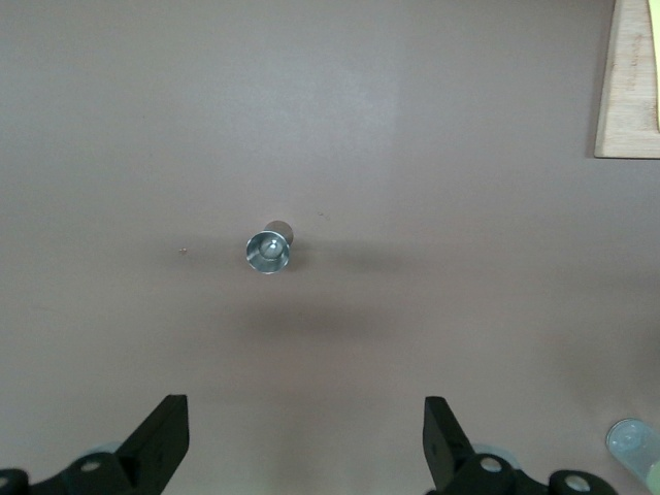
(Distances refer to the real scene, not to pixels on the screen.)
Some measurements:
point (450, 205) distance from point (109, 347) ... 52.4 cm
estimated depth of point (109, 347) ... 56.9 cm
point (572, 434) depth estimate ... 64.0 cm
depth reading for point (450, 205) ... 55.5 cm
point (122, 251) distance from viewpoint ... 54.4 cm
3D distance between point (173, 306) and point (572, 434) ... 65.6 cm
